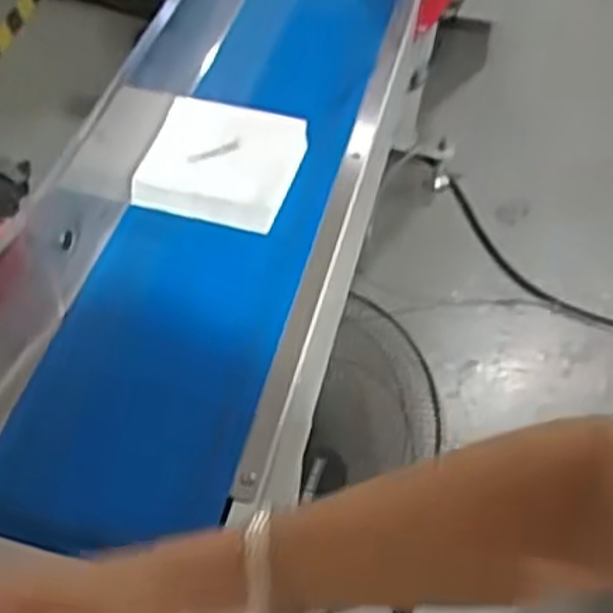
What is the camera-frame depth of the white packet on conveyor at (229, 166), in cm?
72.2
